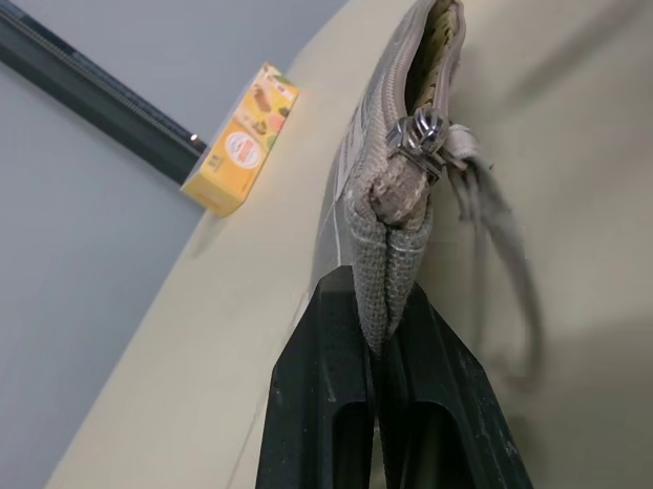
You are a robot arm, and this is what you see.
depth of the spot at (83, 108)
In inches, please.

I'd estimate 31.3 in.

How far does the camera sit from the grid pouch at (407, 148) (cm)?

About 6.5 cm from the camera.

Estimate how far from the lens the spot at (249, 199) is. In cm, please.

45.0 cm from the camera.

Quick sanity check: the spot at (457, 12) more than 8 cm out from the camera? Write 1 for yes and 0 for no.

1

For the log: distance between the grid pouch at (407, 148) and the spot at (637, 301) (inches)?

Around 2.7 in, point to point.

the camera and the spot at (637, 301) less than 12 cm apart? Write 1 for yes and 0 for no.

1

